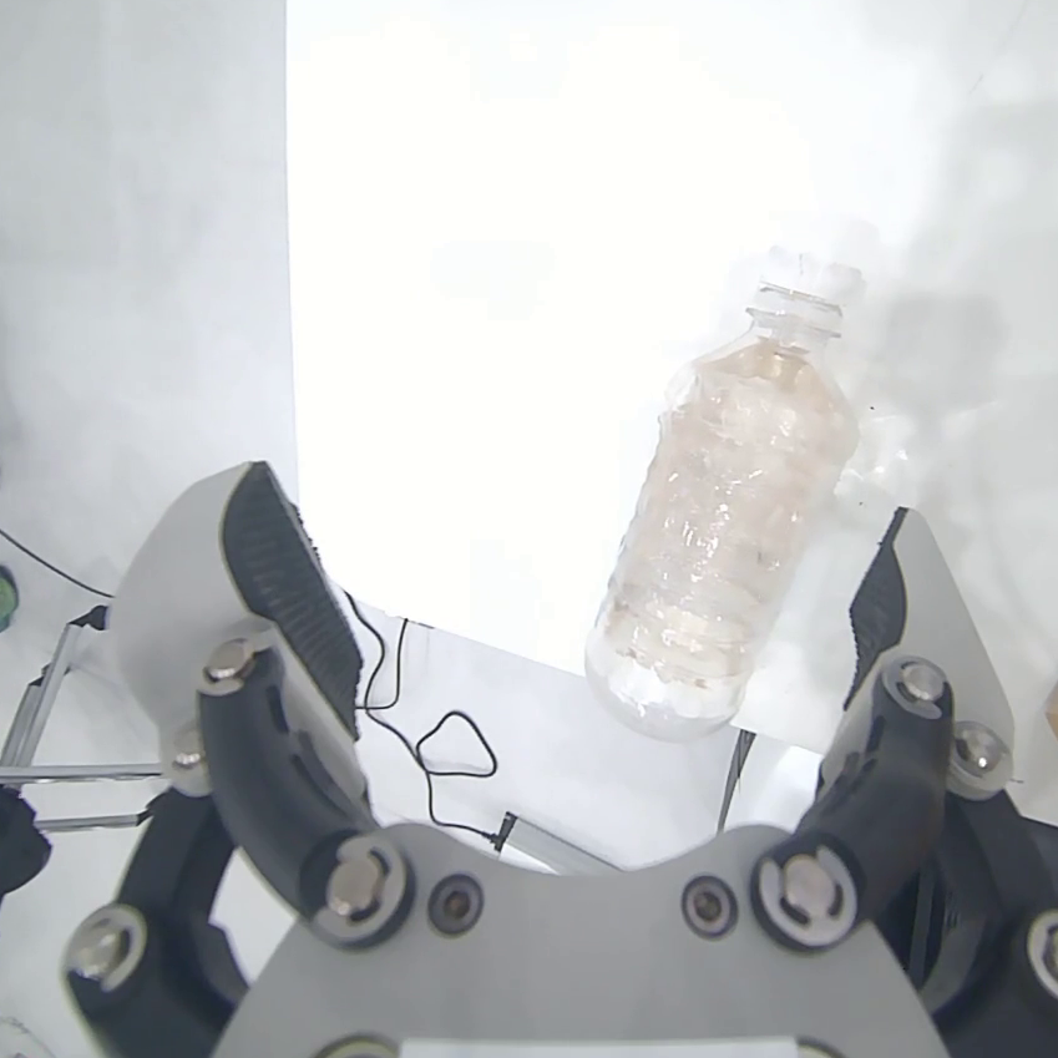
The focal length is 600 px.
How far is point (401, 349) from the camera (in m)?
0.278
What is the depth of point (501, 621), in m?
0.314
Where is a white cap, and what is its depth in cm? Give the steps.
Position in the image: (794, 272)
Opposite edges: (764, 262), (861, 291)
Size in the image = √((861 - 764)² + (291 - 262)²) = 101 px
Real size ≈ 3.7 cm
Depth = focal length × real size / size in the image = 600 × 3.7 / 101 = 22.0 cm
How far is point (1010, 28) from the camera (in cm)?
17.6
